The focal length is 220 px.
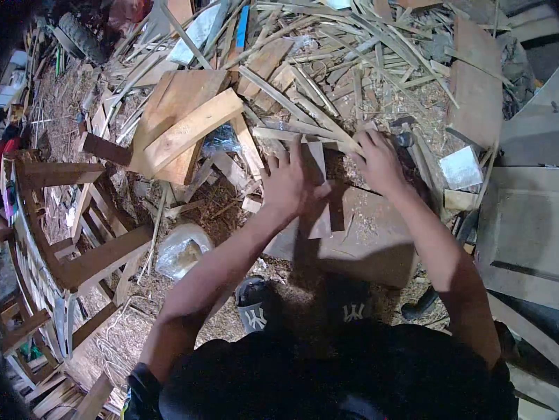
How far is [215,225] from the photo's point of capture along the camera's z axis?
50.0 centimetres

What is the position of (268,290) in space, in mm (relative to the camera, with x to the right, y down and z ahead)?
(-31, 204, 519)

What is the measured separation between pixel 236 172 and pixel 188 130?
149 millimetres

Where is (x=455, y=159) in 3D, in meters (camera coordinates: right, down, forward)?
(0.428, -0.129, 0.385)

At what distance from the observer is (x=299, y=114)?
44.2 cm

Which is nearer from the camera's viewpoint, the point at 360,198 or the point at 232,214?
the point at 360,198

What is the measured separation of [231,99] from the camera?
0.38 m

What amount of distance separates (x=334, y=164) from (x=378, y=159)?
10.8 centimetres

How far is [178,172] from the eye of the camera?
40.0 centimetres

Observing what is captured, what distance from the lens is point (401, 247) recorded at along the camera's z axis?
44.0cm

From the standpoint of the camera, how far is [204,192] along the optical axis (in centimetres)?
48.8

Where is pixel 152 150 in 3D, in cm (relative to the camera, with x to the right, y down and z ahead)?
(-26.4, -12.4, 37.7)

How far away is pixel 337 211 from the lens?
1.456ft

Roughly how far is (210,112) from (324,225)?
12.51 inches

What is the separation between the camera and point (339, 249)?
46.2 cm

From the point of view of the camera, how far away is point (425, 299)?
1.516ft

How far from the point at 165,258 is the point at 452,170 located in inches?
29.08

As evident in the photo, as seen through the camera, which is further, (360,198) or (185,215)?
(185,215)

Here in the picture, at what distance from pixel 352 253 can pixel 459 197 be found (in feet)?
1.12

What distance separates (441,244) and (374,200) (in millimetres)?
190
